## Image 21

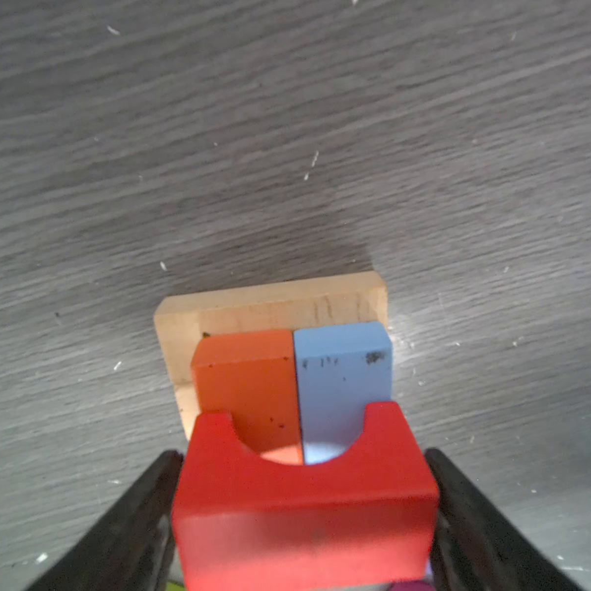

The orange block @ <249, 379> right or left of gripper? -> left
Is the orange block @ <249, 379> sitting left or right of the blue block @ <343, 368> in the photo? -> left
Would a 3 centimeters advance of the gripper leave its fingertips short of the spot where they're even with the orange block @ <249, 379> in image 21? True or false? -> False
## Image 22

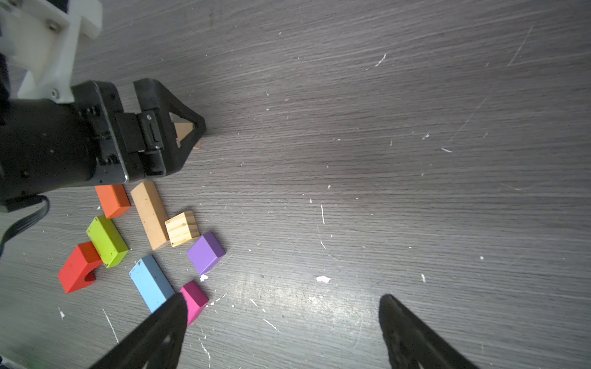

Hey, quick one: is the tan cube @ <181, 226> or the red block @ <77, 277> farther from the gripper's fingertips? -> red block
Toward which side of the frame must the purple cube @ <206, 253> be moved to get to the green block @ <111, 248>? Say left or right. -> left
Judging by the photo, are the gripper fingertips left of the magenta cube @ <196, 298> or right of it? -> right
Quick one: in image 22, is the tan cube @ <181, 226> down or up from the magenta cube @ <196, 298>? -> up
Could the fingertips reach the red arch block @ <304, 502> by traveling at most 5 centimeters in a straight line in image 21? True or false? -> True
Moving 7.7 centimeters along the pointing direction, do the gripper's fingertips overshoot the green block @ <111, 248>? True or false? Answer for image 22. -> False
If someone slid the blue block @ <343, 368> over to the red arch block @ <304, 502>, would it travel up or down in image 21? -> down
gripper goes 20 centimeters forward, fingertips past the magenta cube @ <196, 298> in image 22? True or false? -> True
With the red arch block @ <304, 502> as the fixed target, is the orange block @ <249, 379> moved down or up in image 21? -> down
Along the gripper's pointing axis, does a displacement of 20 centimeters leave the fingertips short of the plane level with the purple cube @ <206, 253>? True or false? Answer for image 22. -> False
